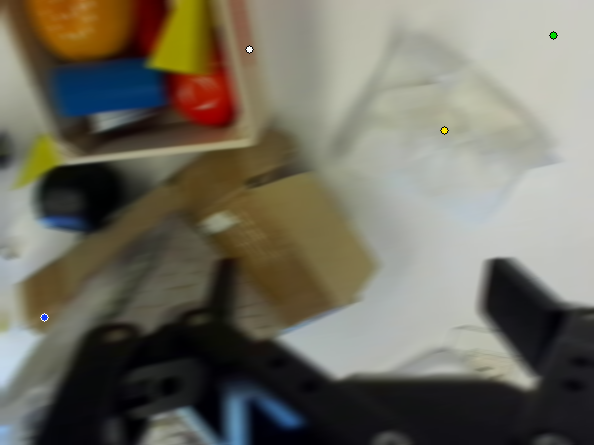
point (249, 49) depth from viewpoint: 274 millimeters.
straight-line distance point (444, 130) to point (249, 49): 139 millimeters.
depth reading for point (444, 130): 308 millimeters.
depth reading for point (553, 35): 275 millimeters.
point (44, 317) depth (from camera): 358 millimeters.
